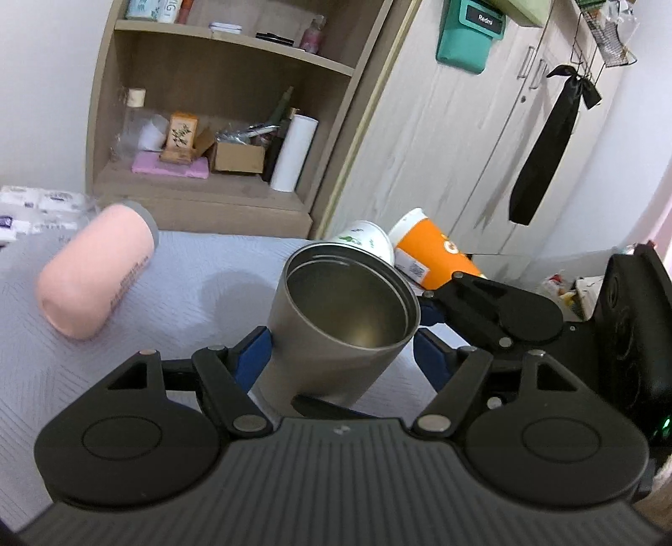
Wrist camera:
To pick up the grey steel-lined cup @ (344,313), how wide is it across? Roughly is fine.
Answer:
Approximately 6 cm.
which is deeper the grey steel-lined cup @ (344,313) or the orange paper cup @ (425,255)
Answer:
The orange paper cup.
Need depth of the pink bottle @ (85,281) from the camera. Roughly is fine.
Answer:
Approximately 15 cm.
